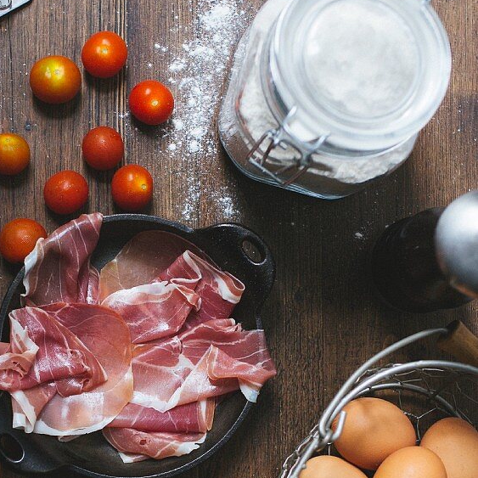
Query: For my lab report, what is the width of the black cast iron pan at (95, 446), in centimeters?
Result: Around 16.1 cm, I'd say.
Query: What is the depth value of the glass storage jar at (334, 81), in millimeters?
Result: 495 mm or so.
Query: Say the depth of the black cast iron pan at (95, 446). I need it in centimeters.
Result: Approximately 58.7 cm.
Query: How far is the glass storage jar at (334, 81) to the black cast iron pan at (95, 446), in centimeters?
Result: Somewhere around 25.3 cm.
